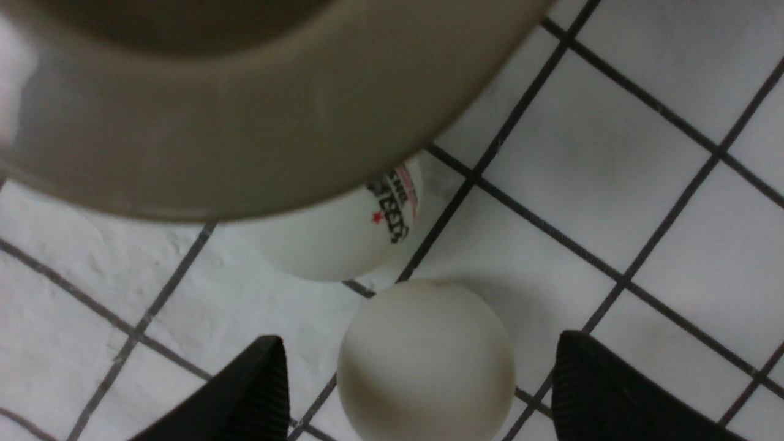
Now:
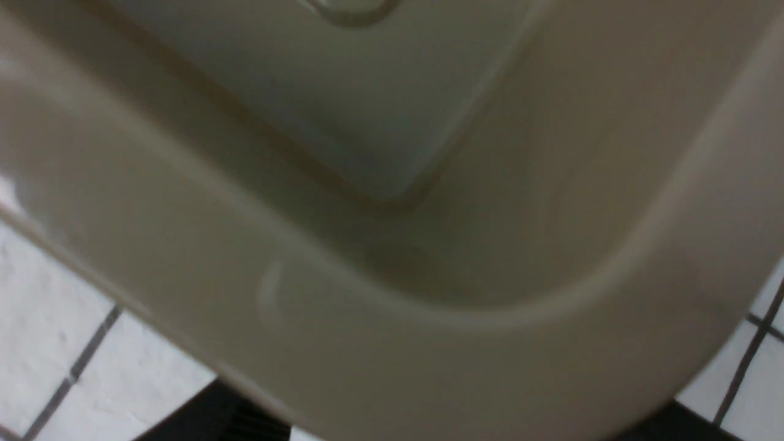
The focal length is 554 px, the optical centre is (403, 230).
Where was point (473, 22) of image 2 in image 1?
out of view
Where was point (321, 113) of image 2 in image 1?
out of view
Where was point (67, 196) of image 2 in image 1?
out of view
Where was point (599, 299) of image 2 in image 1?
[306, 61]
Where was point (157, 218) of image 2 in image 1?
out of view
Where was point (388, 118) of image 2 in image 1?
out of view
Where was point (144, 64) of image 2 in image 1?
out of view
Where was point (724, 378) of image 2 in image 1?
[656, 211]
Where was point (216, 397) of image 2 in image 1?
on the gripper
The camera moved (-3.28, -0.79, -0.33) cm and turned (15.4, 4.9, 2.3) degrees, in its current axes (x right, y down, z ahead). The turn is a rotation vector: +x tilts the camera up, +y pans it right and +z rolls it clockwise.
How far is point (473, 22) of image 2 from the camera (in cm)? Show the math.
In image 1: out of view, so can't triangulate
Depth ≈ 14.9 cm
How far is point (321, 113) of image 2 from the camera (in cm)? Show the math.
In image 1: out of view, so can't triangulate
Depth ≈ 14.2 cm
